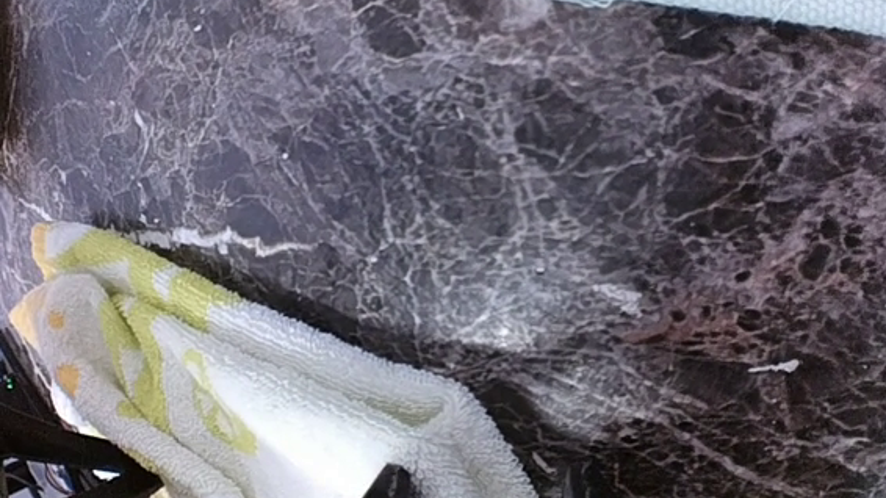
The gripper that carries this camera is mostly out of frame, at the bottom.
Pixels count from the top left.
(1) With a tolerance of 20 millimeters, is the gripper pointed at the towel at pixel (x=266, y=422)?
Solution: no
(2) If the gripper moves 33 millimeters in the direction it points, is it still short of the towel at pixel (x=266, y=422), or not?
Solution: no
